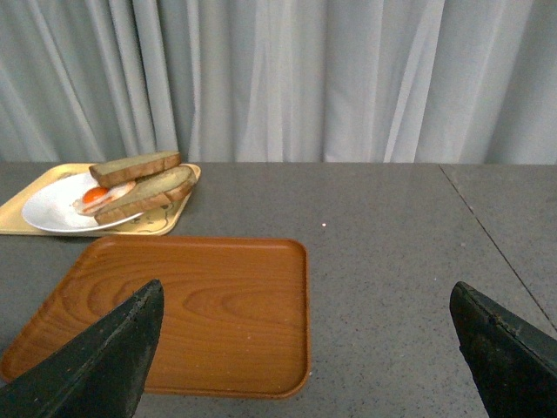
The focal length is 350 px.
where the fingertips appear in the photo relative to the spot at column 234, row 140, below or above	Below.
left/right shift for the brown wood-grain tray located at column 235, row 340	2.1in left.
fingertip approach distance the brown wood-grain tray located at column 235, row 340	6.8in.
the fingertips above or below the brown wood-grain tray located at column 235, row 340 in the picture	Above.
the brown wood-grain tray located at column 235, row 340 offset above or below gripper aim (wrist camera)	9.0in down.
